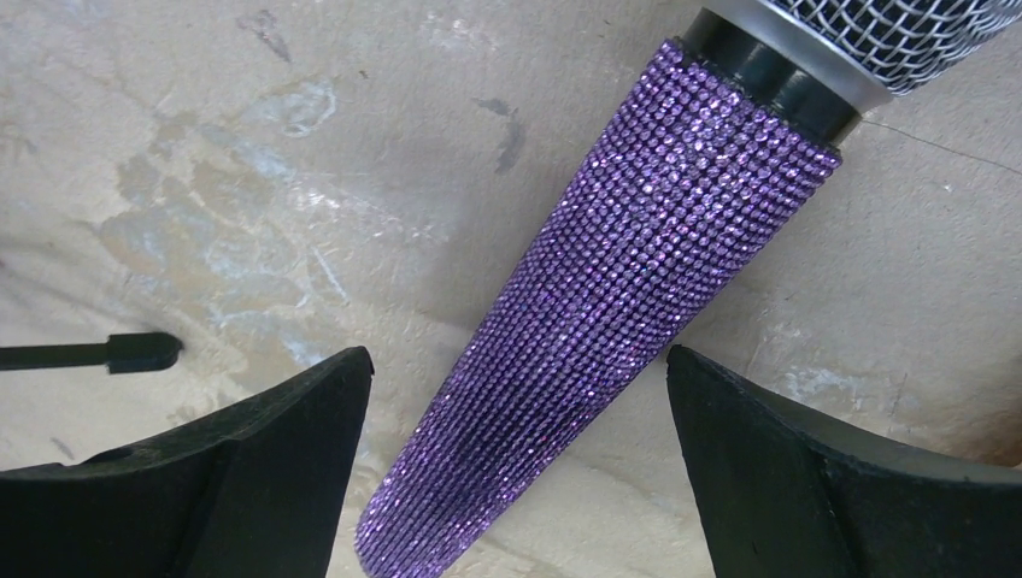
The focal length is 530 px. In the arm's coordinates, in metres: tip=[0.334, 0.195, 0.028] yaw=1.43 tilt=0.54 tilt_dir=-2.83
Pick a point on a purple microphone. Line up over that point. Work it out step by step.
Purple microphone: at (711, 157)
Spot straight below the gripper: (514, 388)
Error right in the image: about 0.043 m
Error up in the image: about 0.066 m
Image right, in the arm's axes = (cos(yaw), sin(yaw)) = (cos(1.43), sin(1.43)) = (0.140, 0.990)
Image up, in the arm's axes = (-sin(yaw), cos(yaw)) = (-0.990, 0.140)
Move = error right * image right + error up * image up = 0.043 * (0.140, 0.990) + 0.066 * (-0.990, 0.140) = (-0.059, 0.052) m
New position = tip + move = (0.334, 0.195) + (-0.059, 0.052) = (0.275, 0.247) m
Length of the move = sqrt((-0.059)^2 + 0.052^2) = 0.079 m
Lined up to begin with (within 0.02 m)? 0.079 >= 0.02, so no
